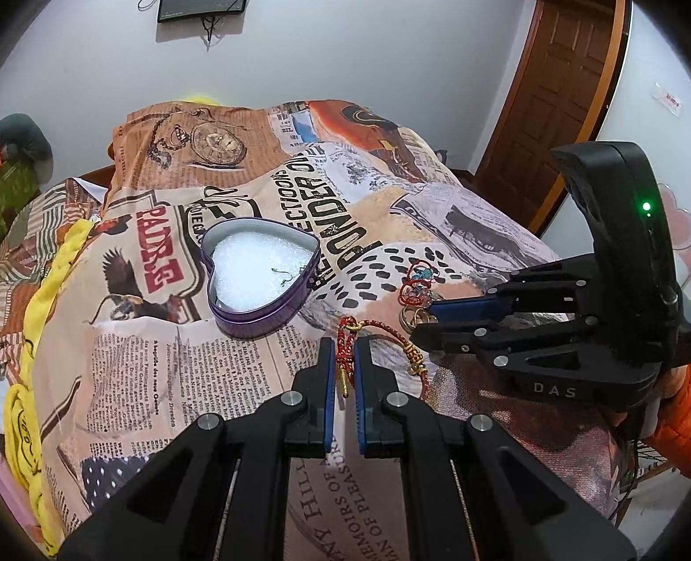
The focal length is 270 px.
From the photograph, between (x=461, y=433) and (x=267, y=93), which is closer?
(x=461, y=433)

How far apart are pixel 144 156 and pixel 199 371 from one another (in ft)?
1.425

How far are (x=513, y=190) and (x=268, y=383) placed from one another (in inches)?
84.71

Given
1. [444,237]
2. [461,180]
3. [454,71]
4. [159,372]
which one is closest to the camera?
[159,372]

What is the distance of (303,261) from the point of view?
0.714ft

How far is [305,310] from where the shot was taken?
8.41 inches

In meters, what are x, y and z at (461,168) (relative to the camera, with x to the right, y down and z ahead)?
(1.001, -0.965, 2.041)

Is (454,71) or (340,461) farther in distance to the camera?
(454,71)

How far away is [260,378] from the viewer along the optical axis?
0.170 m

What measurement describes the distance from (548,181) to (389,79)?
1.255 m

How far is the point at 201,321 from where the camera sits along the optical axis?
0.642 feet

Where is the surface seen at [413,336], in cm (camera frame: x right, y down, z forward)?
(4.3, 3.5, 16.5)

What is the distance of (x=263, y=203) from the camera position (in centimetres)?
28.4

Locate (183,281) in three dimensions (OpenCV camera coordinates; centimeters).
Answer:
(-14.5, 0.1, 21.3)

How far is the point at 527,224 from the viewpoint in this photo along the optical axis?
1632 millimetres

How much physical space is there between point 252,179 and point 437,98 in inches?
64.13

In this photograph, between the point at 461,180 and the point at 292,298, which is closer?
the point at 292,298

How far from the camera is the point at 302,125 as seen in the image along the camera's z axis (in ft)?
2.129

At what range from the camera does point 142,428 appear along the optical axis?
0.115 m

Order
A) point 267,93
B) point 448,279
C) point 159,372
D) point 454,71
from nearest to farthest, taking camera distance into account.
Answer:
point 159,372
point 448,279
point 267,93
point 454,71

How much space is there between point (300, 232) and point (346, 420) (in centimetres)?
15.6

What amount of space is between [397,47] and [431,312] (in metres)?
1.633

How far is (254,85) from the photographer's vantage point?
102.5cm
